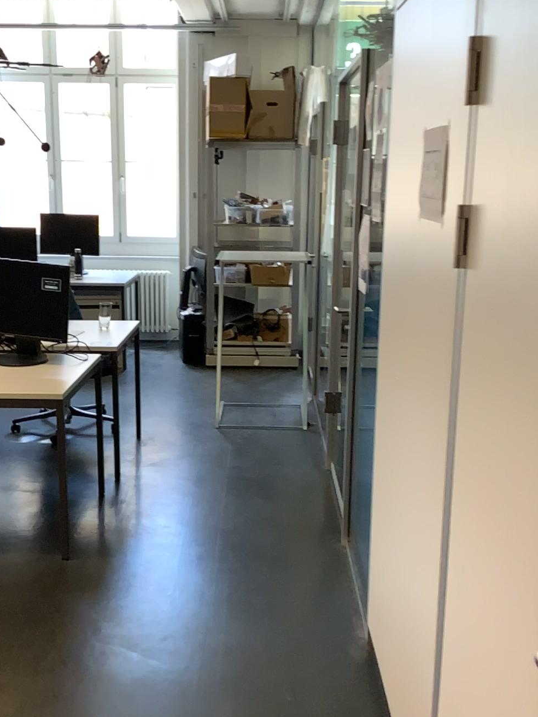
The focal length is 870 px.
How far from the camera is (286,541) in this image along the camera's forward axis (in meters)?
3.91

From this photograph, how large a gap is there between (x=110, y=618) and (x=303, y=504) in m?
1.43

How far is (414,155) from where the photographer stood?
239cm

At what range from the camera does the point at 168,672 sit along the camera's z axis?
2.85 meters

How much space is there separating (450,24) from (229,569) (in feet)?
7.98

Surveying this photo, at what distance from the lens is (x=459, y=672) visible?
1.67m

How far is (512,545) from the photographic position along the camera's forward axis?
1.35m

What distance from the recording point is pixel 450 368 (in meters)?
1.82

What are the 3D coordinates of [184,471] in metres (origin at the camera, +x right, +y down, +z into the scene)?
(-0.46, 0.62, 4.77)

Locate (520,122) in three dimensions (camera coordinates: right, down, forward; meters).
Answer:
(0.38, -0.36, 1.34)

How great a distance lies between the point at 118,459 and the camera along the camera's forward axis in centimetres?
491

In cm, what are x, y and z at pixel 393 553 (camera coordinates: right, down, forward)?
(36, 56, 253)

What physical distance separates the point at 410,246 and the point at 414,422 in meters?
0.47

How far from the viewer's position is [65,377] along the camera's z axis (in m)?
3.82

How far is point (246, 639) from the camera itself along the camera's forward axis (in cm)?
307
